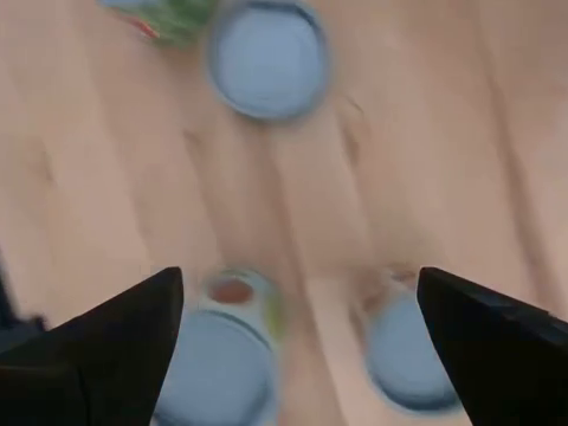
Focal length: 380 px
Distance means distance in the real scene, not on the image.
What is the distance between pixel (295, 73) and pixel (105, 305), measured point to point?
around 0.16 metres

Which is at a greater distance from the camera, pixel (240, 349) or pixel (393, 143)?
pixel (393, 143)

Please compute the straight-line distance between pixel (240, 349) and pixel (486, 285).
around 0.16 metres

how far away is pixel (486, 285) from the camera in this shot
around 0.24 metres

